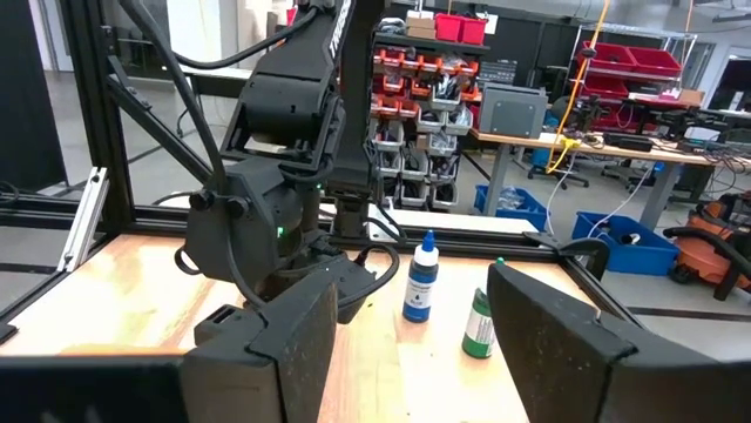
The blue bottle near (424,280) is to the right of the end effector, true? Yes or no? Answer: Yes
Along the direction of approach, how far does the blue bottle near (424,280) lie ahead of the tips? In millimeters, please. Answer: The blue bottle near (424,280) is 289 millimeters ahead.
